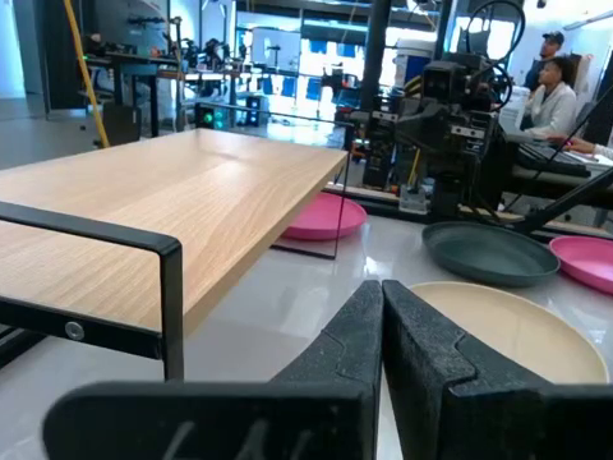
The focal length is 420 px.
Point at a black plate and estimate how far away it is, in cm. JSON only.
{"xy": [484, 253], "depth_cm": 63.1}
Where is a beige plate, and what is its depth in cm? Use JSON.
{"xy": [521, 330], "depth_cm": 42.3}
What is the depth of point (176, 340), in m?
0.15
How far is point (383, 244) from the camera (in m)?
0.63
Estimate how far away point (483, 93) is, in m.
0.61
